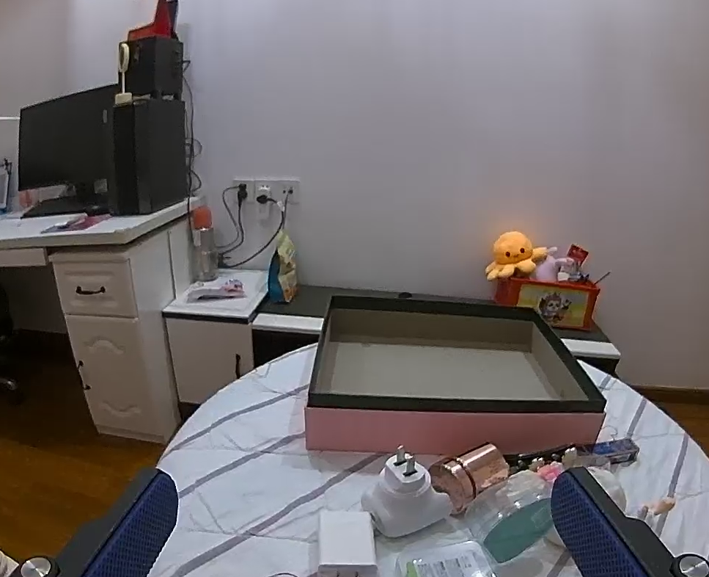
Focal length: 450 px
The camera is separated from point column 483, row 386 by 49.4 cm.
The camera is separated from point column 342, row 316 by 59.1 cm.
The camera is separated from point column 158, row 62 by 122.5 cm.
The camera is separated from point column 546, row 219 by 153.4 cm.
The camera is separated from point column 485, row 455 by 33.0 cm.
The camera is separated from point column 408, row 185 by 155.1 cm.
